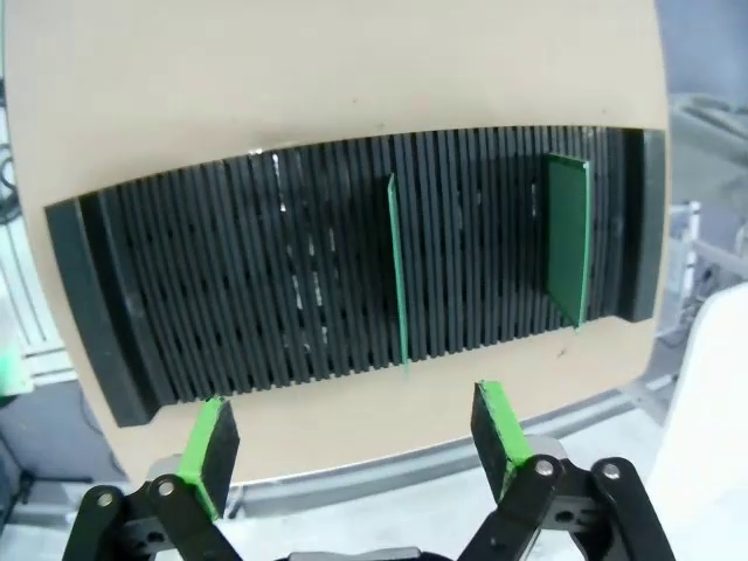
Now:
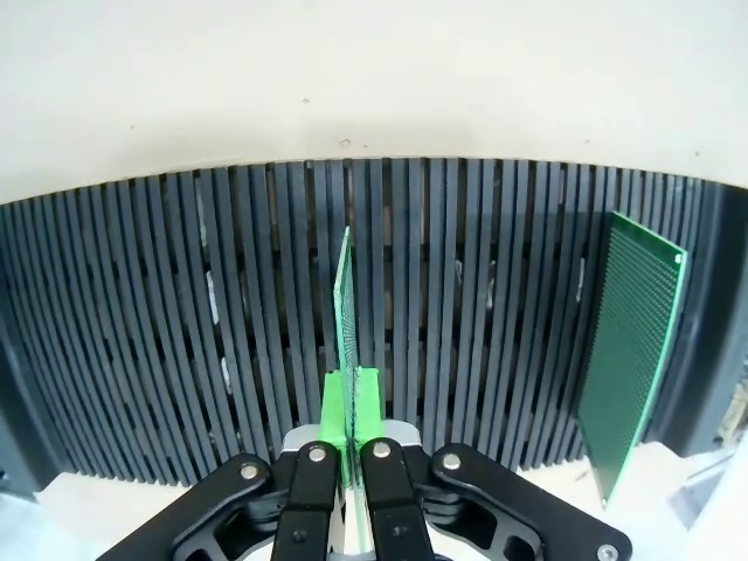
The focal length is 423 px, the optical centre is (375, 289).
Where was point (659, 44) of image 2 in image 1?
[572, 42]
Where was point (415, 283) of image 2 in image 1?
[435, 207]
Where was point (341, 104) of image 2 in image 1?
[376, 102]
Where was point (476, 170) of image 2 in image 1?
[463, 135]
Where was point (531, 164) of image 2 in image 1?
[494, 129]
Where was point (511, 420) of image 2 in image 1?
[504, 299]
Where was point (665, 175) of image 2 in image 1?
[580, 127]
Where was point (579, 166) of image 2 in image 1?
[523, 127]
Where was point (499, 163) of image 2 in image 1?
[476, 130]
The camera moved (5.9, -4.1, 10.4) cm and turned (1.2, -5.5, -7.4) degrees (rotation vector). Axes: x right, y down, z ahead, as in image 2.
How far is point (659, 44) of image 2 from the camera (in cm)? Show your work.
In image 1: (572, 42)
Lens distortion: too large to triangulate
Depth ≈ 17.1 cm
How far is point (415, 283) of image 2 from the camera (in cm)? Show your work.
In image 1: (435, 207)
Lens distortion: small
Corrected for the turn = (435, 207) rotated by (-1.2, 5.5, 7.4) degrees = (486, 226)
Shift in x = 486 - 415 = 71 px
Pixels from centre = 486 - 375 = 111 px
Depth = (focal length * move right - pixels from centre * move ahead) / shift = (423 * 5.9 - 111 * 10.4) / 71 = (2495.7 - 1154.4) / 71 = 1341.3 / 71 = 18.9 cm
